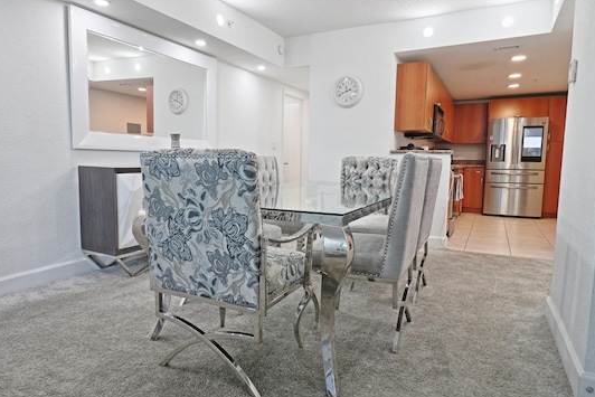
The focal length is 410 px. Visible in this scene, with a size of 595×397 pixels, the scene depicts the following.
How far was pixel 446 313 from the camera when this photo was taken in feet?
8.05

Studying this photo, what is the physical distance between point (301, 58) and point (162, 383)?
4.37 metres

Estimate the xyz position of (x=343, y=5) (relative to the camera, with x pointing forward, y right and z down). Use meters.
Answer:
(4.12, 0.45, -1.91)

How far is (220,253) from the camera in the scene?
145 cm

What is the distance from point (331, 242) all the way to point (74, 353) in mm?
1313

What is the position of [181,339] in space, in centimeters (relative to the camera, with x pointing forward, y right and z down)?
(201, -59, 72)

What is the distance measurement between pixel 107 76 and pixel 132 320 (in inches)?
83.3

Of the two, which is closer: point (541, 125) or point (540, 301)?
point (540, 301)

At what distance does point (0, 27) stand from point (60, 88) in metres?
0.51

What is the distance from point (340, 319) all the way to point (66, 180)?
90.5 inches

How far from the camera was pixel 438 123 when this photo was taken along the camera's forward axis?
5.73m

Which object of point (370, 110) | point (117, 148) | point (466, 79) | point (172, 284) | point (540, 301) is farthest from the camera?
point (466, 79)

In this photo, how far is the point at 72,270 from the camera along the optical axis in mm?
3091

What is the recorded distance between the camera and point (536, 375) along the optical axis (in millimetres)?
1760

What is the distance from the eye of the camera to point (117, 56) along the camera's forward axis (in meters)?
3.44

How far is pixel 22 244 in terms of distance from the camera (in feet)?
9.06

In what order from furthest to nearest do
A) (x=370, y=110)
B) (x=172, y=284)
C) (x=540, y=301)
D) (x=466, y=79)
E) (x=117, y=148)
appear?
(x=466, y=79) > (x=370, y=110) > (x=117, y=148) > (x=540, y=301) > (x=172, y=284)

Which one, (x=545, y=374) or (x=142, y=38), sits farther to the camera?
(x=142, y=38)

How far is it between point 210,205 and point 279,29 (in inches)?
159

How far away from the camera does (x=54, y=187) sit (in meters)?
2.96

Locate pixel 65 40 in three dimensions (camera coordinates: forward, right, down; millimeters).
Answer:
(3011, -1740, -1179)

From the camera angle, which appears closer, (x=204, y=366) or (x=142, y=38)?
(x=204, y=366)

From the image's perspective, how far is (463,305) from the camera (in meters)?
2.60
